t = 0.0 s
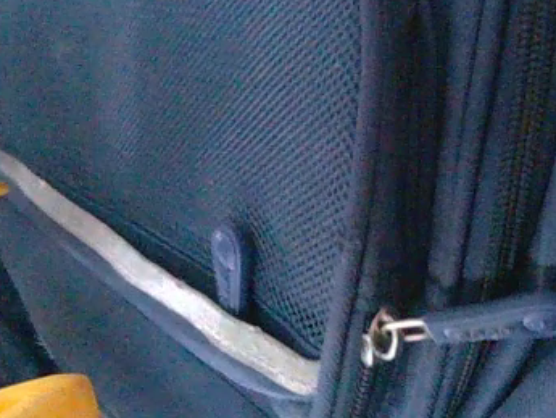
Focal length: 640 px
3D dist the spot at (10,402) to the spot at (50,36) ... 197 mm.
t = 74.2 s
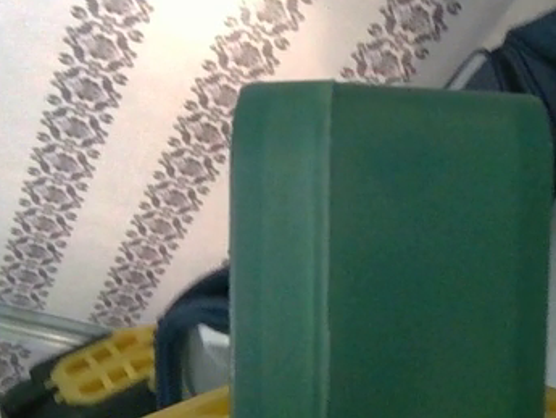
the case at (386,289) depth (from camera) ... 52 mm.
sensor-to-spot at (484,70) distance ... 450 mm.
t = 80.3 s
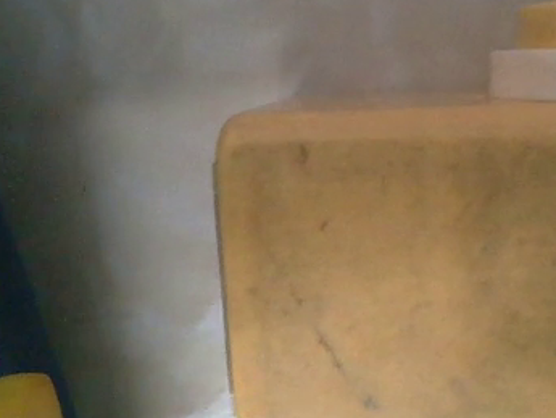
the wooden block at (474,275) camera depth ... 92 mm.
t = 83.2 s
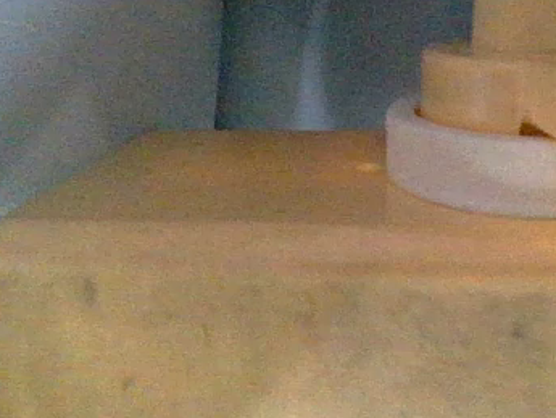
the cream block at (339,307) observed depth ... 65 mm.
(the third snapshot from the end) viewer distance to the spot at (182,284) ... 956 mm.
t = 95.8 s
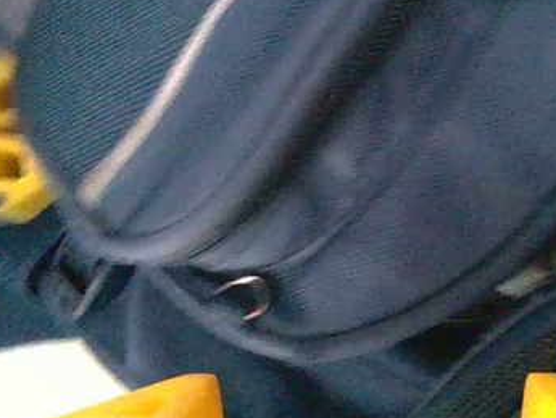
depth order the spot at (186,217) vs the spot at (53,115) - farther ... The spot at (53,115).
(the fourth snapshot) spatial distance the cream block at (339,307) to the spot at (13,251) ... 35 mm.
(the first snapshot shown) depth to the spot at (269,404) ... 165 mm.
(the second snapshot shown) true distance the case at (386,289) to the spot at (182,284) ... 921 mm.
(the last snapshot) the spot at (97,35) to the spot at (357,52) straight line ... 84 mm.
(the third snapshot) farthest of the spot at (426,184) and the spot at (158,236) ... The spot at (158,236).
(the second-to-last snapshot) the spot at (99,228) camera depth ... 72 mm.
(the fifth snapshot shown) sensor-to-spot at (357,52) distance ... 116 mm.
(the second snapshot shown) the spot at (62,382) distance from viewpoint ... 305 mm.
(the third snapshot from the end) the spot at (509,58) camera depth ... 98 mm.
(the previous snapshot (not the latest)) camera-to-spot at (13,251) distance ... 72 mm.
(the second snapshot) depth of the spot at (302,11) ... 623 mm.
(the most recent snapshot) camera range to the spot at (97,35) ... 170 mm.
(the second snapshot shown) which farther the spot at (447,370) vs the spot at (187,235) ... The spot at (187,235).
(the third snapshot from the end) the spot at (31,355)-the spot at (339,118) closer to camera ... The spot at (339,118).
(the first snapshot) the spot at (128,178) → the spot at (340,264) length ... 100 mm.
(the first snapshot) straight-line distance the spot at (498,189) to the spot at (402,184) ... 20 mm.
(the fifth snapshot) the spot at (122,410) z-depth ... 83 mm.
